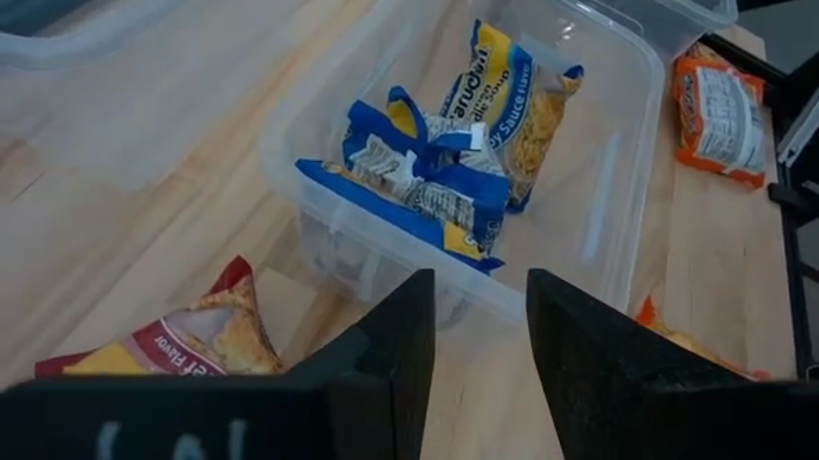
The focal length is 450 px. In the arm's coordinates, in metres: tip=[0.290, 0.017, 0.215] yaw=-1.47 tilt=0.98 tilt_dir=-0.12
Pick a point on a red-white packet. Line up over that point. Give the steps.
Red-white packet: pixel (180, 335)
Going straight down, the gripper lands at: (354, 431)
Error right in the image ≈ -0.106 m
Error up in the image ≈ 0.038 m
Image right, in the arm's axes = (cos(yaw), sin(yaw)) = (cos(-1.47), sin(-1.47)) = (0.101, -0.995)
Image up, in the arm's axes = (-sin(yaw), cos(yaw)) = (0.995, 0.101)
Move = error right × image right + error up × image up = -0.106 × (0.101, -0.995) + 0.038 × (0.995, 0.101) = (0.027, 0.109) m
Target = tip + move = (0.290, 0.017) + (0.027, 0.109) = (0.317, 0.126) m
Length of the move = √(0.027² + 0.109²) = 0.112 m
Lined up before moving (within 0.02 m)? 0.112 ≥ 0.02, so no
